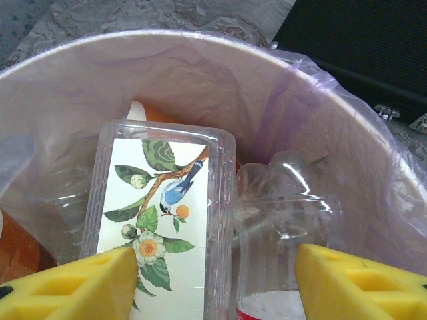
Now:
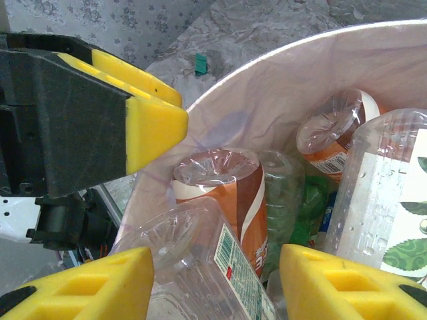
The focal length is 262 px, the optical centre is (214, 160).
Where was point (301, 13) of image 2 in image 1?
[149, 11]
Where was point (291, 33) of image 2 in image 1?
hidden
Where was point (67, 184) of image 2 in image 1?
moved
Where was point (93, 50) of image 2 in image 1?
out of view
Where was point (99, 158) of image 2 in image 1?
out of view
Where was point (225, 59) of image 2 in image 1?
hidden
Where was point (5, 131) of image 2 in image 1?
out of view
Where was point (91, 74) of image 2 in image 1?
out of view
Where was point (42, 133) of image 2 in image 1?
out of view
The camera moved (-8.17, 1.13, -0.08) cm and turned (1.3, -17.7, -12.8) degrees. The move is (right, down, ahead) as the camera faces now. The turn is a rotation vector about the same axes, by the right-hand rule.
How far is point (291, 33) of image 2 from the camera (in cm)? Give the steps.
Match in image 1: hidden, so can't triangulate
Depth by eye ~ 53.9 cm
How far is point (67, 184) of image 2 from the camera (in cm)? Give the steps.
Match in image 1: it moved, so can't triangulate
Depth by eye ~ 11.0 cm
